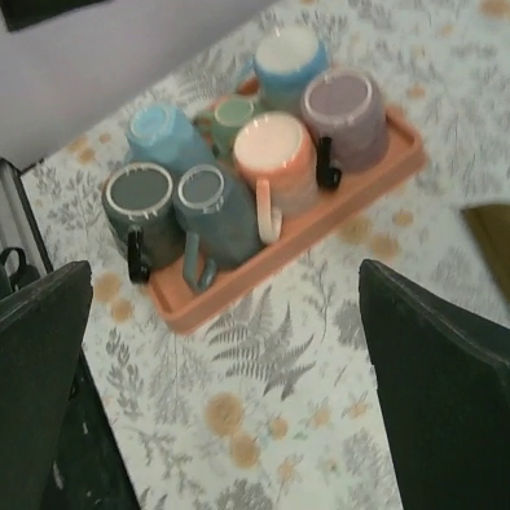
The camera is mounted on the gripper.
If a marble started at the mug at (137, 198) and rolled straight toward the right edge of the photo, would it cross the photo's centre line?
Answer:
yes
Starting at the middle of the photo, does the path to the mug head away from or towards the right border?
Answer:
away from
